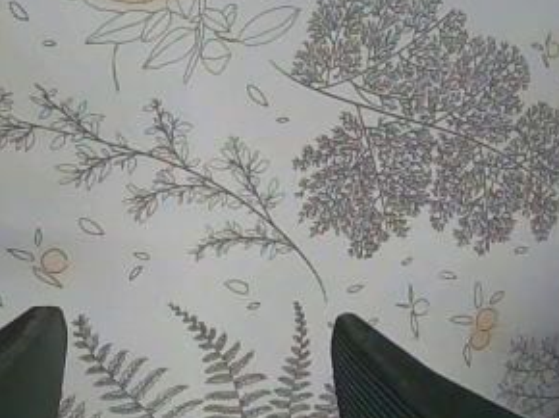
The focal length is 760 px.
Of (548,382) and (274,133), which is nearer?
(274,133)

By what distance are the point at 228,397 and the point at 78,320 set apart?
0.193 ft

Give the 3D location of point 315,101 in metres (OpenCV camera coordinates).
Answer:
(0.010, -0.033, 0.235)

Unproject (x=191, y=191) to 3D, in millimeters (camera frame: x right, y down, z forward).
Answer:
(-26, -5, 223)

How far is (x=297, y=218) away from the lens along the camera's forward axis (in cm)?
24.2

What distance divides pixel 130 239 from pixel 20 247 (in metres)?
0.032

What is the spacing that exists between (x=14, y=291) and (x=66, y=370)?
30mm

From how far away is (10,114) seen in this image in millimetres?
195

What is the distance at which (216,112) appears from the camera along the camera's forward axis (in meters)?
0.221

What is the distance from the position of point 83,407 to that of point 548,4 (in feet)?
0.663

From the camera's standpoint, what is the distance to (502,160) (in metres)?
0.273

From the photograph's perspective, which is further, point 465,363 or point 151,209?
point 465,363

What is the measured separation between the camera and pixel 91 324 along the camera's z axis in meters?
0.218

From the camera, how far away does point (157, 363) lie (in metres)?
0.230

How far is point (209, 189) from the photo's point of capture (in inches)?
8.87

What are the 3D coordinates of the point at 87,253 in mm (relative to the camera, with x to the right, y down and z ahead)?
(-55, 13, 213)

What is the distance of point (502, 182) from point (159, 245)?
0.127m

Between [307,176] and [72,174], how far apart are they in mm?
74

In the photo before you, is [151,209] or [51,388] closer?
[51,388]

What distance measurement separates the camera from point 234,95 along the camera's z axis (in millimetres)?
222

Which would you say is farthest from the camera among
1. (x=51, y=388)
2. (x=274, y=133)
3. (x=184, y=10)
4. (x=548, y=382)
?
(x=548, y=382)

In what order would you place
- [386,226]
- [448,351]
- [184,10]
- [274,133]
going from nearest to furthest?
[184,10]
[274,133]
[386,226]
[448,351]

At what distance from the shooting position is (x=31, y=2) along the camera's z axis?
0.191 metres
